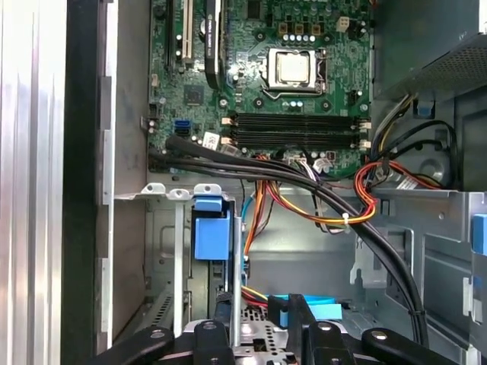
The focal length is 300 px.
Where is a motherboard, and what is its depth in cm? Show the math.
Pixel: (253, 76)
Edge pixels: (150, 85), (368, 88)
Apparent size = √((368 - 150)² + (88 - 85)²) = 218 px
Physical size ≈ 24.3 cm
Depth = focal length × physical size / apparent size = 300 × 24.3 / 218 = 33.4 cm
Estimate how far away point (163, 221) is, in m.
0.341
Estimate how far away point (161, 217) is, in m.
0.341
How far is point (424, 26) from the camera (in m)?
0.253
